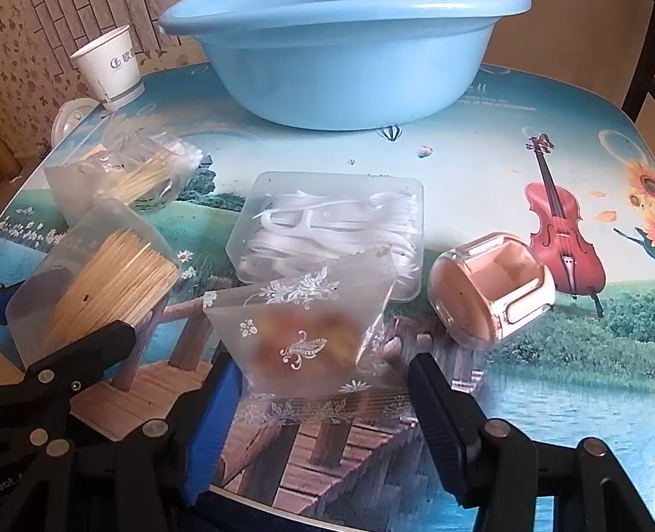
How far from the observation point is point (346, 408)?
0.404 feet

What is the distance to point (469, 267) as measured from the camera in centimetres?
12.1

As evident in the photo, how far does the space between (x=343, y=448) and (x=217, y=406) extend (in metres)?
0.052

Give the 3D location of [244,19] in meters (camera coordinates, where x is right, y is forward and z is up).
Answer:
(-0.035, 0.121, 0.105)

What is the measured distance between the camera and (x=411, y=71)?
6.38 inches

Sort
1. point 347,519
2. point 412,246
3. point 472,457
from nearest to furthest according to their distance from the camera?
point 472,457 < point 347,519 < point 412,246

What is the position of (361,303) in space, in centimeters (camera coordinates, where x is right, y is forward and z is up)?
(1.0, 10.9, -1.2)

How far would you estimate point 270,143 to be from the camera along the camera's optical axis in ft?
0.734

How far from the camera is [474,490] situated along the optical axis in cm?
6.0

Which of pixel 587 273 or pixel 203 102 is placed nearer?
pixel 587 273

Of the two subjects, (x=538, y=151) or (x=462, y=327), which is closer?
(x=462, y=327)

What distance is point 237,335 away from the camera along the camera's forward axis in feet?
0.373

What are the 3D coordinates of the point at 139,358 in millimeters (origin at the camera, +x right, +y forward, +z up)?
(-87, 143, -43)

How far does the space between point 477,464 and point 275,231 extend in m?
0.119

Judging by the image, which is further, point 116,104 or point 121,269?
point 116,104

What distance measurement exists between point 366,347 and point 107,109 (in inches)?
15.69

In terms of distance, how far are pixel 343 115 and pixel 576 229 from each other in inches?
5.84

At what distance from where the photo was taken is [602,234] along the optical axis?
0.506ft

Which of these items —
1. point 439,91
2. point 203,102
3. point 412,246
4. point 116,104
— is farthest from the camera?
point 116,104

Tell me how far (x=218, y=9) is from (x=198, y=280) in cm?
23.4

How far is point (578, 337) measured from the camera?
0.411ft

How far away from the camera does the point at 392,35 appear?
0.135 metres

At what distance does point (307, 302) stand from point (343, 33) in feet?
0.385
